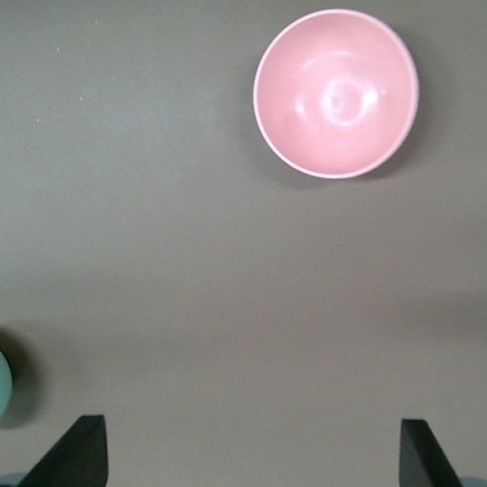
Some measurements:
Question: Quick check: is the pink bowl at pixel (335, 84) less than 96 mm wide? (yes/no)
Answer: No.

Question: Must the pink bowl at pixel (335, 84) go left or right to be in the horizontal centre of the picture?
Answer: left

